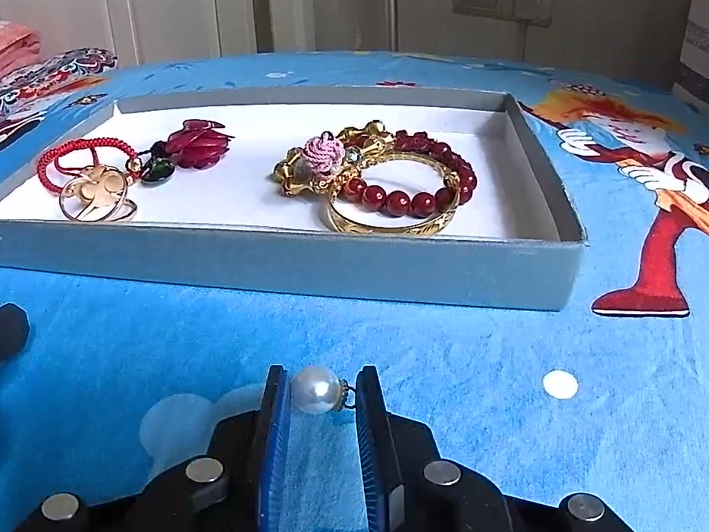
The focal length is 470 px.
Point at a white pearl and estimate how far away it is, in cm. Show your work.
Location: (315, 385)
Edges: (315, 365), (318, 414)
Apparent span = √((318 − 315)² + (414 − 365)²) = 49 px
Actual span ≈ 1.4 cm
Distance = focal length × actual span / apparent span = 470 × 1.4 / 49 = 13.4 cm
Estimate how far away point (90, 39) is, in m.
0.97
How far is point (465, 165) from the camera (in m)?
0.23
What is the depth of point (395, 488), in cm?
7.5
